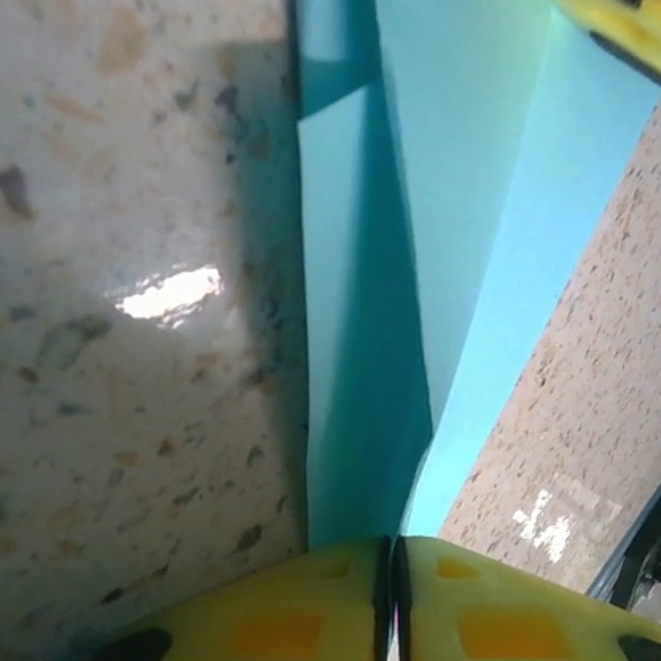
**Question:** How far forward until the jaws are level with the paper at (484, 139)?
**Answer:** 1.2 centimeters.

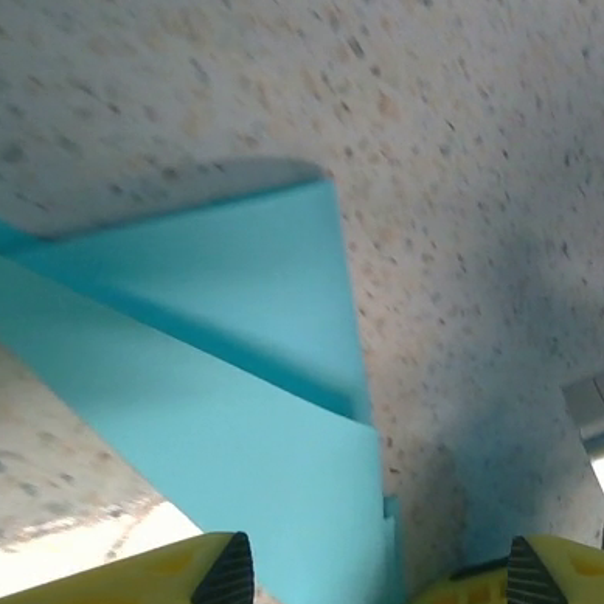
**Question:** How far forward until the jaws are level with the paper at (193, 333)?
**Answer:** 5.4 centimeters.

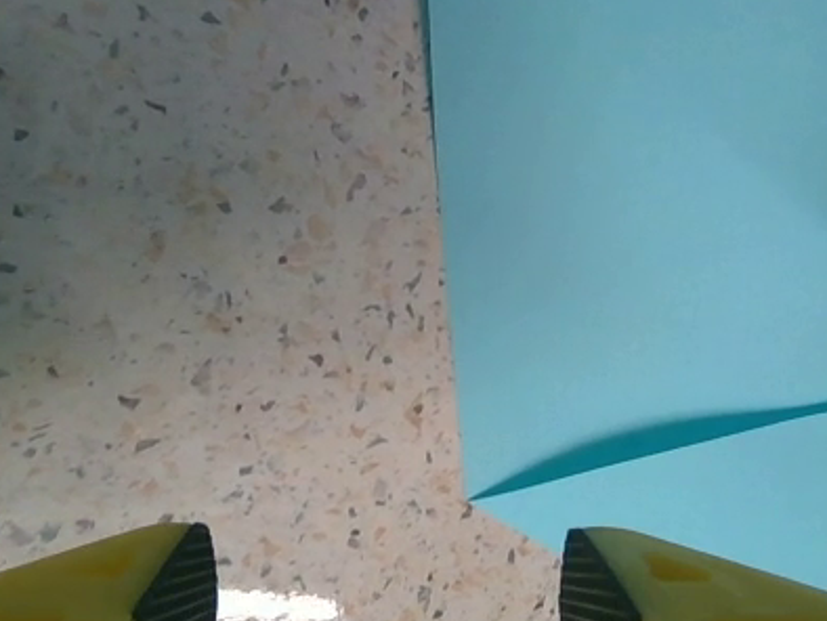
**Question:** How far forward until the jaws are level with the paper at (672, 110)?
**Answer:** 8.4 centimeters.

